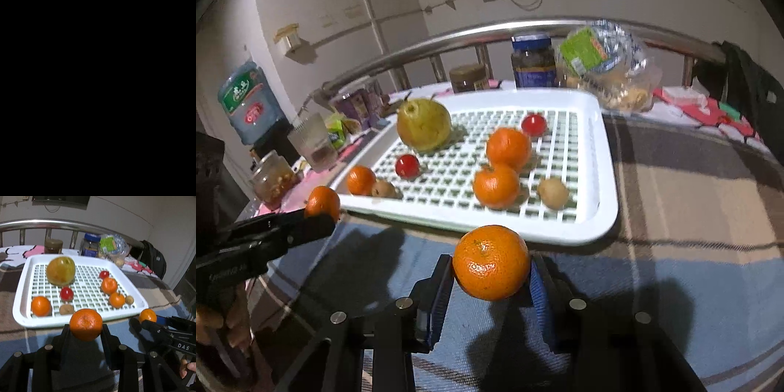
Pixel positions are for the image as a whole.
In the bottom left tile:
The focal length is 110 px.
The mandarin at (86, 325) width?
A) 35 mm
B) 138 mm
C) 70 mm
A
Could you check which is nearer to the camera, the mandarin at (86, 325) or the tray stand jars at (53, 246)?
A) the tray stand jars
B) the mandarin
B
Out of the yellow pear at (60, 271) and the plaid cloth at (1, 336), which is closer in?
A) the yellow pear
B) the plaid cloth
B
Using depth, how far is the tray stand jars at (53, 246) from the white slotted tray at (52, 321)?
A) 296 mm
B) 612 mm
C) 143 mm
A
